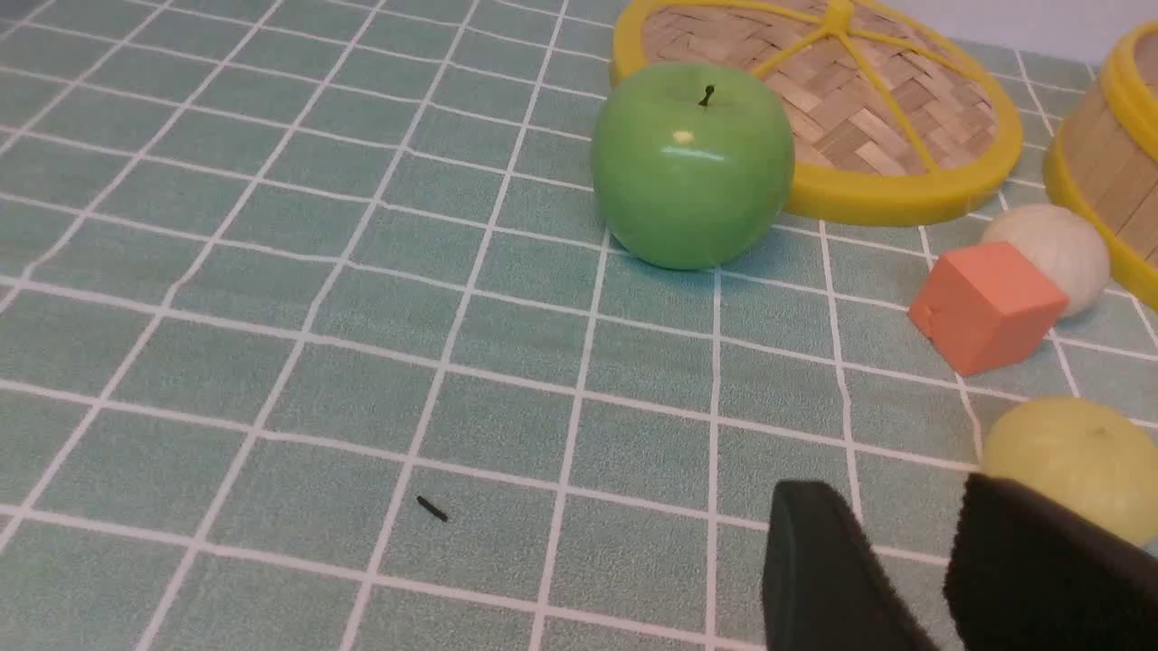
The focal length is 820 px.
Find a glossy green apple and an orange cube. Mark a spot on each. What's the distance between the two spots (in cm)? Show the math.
Glossy green apple: at (693, 155), depth ≈ 28.4 cm
Orange cube: at (987, 308), depth ≈ 29.7 cm
Gap across the image ≈ 12.0 cm
Depth gap = 29.7 − 28.4 = 1.3 cm
Total distance = √(gap across the image² + depth gap²) = √(12.0² + 1.3²) = 12.1 cm
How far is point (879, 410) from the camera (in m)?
0.297
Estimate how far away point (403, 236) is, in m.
0.319
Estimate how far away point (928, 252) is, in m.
0.370
